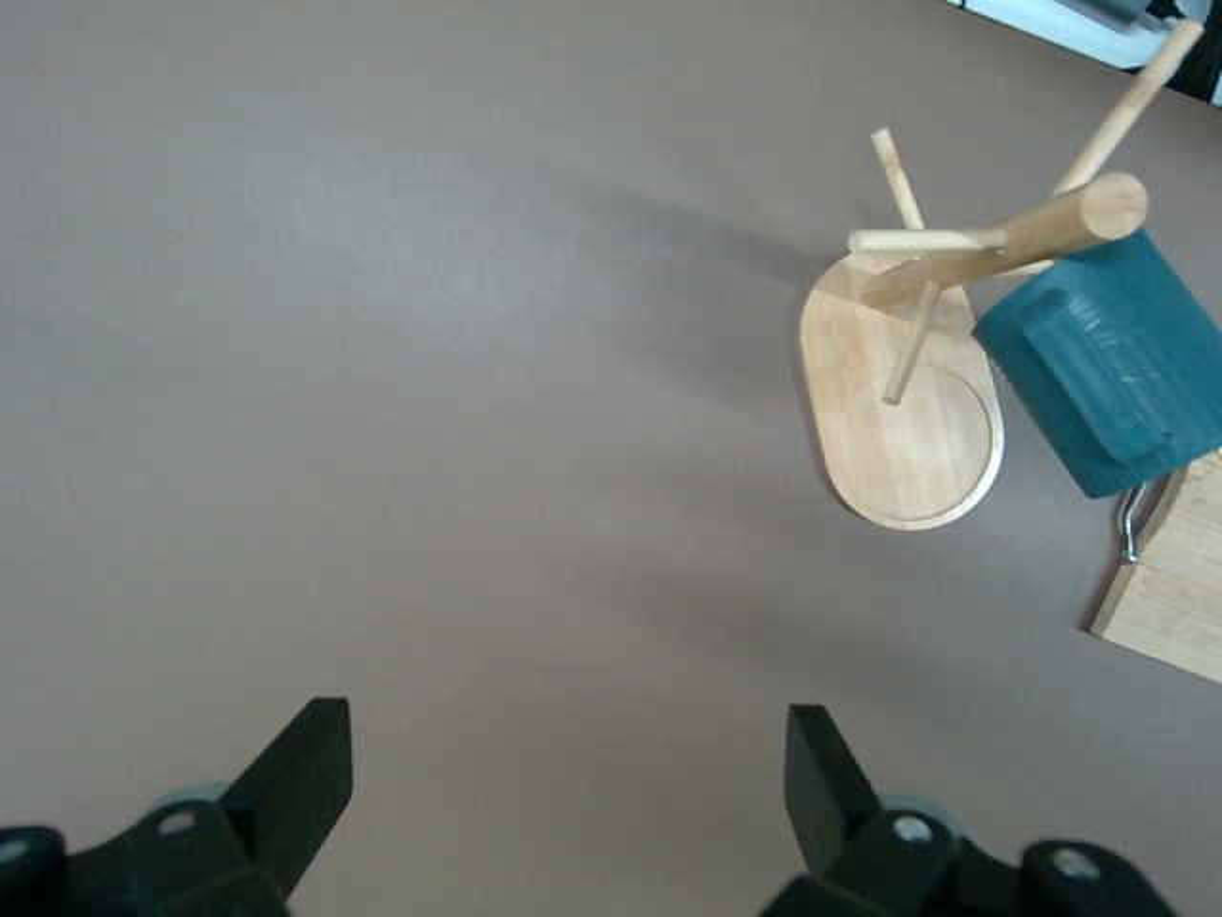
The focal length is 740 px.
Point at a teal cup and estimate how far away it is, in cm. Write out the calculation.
Pixel: (1104, 344)
Endpoints: (1052, 268), (1187, 463)
Span in pixels = sqrt((1187 - 1052)^2 + (463 - 268)^2) = 237 px
True span ≈ 9.5 cm
Depth = focal length * true span / span in pixels = 740 * 9.5 / 237 = 29.7 cm
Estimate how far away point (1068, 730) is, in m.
0.601
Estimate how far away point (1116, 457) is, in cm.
29.2
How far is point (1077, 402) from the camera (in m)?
0.298
